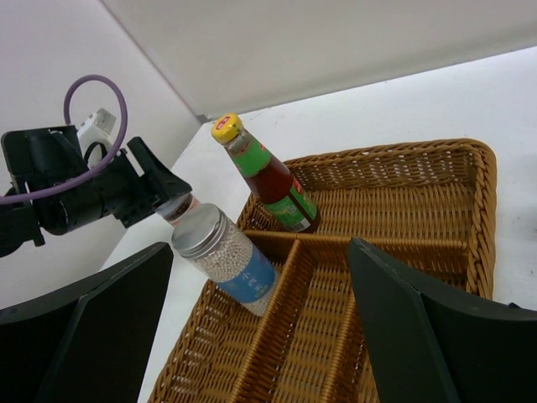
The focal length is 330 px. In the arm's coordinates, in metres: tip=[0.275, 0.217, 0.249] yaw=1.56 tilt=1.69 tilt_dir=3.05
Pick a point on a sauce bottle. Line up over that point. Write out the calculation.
Sauce bottle: pixel (271, 180)
Spot straight below the gripper: (400, 392)
Error right in the image: about -0.052 m
Error up in the image: about 0.196 m
Image right, in the arm's axes = (cos(yaw), sin(yaw)) = (cos(1.56), sin(1.56)) = (0.011, 1.000)
Image up, in the arm's axes = (-sin(yaw), cos(yaw)) = (-1.000, 0.011)
Move = error right * image right + error up * image up = -0.052 * (0.011, 1.000) + 0.196 * (-1.000, 0.011) = (-0.197, -0.050) m
New position = tip + move = (0.275, 0.217) + (-0.197, -0.050) = (0.078, 0.167) m
Distance to move = sqrt((-0.197)^2 + (-0.050)^2) = 0.203 m
Lined up already (within 0.02 m)? 0.203 >= 0.02, so no
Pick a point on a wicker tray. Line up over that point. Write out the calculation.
Wicker tray: pixel (418, 199)
Spot straight below the gripper: (400, 392)
Error right in the image: about 0.081 m
Error up in the image: about 0.190 m
Image right, in the arm's axes = (cos(yaw), sin(yaw)) = (cos(1.56), sin(1.56)) = (0.011, 1.000)
Image up, in the arm's axes = (-sin(yaw), cos(yaw)) = (-1.000, 0.011)
Move = error right * image right + error up * image up = 0.081 * (0.011, 1.000) + 0.190 * (-1.000, 0.011) = (-0.189, 0.083) m
New position = tip + move = (0.275, 0.217) + (-0.189, 0.083) = (0.086, 0.300) m
Distance to move = sqrt((-0.189)^2 + 0.083^2) = 0.206 m
Lined up already (within 0.02 m)? 0.206 >= 0.02, so no
